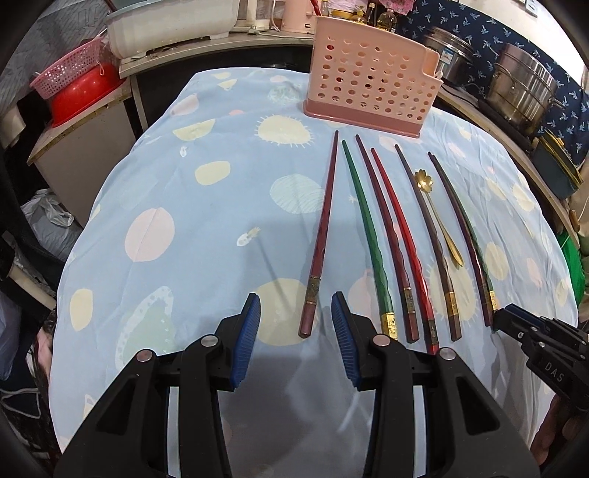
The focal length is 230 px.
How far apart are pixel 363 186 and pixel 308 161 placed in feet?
0.20

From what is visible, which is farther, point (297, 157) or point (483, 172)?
point (483, 172)

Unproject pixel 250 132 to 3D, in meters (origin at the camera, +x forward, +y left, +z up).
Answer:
(0.233, 0.050, 0.120)

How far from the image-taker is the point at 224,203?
0.17 meters

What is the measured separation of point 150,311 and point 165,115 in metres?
0.28

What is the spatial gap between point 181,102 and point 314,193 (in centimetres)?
25.8

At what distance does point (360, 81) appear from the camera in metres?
0.23

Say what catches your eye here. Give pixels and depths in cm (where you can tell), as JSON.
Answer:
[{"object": "pink perforated utensil holder", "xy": [372, 85], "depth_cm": 23.1}, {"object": "white tub", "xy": [172, 26]}, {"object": "gold flower spoon", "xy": [437, 220], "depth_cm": 19.9}, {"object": "pink basket", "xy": [66, 68]}, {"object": "blue spotted tablecloth", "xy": [183, 183], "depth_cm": 18.1}]

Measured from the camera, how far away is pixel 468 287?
0.16 meters

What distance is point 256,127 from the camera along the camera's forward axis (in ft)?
0.79

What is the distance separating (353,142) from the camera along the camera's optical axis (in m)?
0.25

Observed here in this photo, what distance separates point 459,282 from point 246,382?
0.616ft

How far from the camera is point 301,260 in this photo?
15.9cm

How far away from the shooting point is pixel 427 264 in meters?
0.17

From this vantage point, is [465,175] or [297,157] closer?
[297,157]

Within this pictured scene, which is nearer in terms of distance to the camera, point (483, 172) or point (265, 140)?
point (265, 140)

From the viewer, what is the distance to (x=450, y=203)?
0.713 feet

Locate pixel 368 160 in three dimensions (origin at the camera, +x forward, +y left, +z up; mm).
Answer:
(230, -81, 86)
